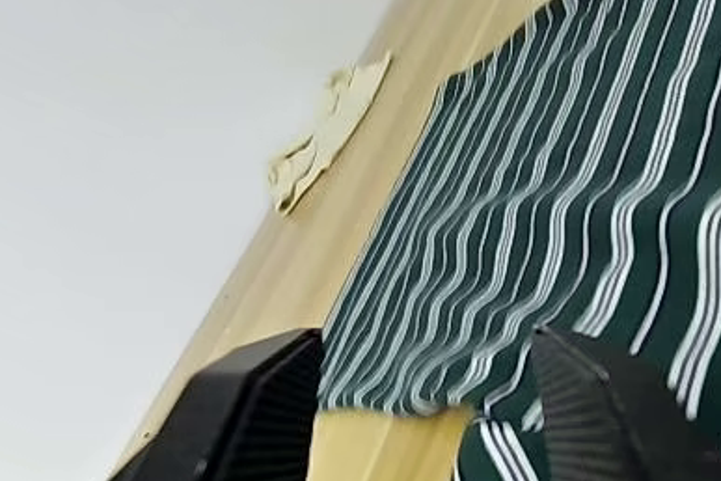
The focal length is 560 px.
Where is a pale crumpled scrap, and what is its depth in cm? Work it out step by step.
Position in the image: (325, 137)
Opposite edges: (274, 205), (369, 64)
Size in the image = sqrt((369 - 274)^2 + (205 - 64)^2) = 170 px
True size ≈ 21.5 cm
Distance = focal length * true size / size in the image = 560 * 21.5 / 170 = 70.8 cm
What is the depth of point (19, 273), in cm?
61.4
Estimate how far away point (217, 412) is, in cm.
6.8
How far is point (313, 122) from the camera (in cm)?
78.3
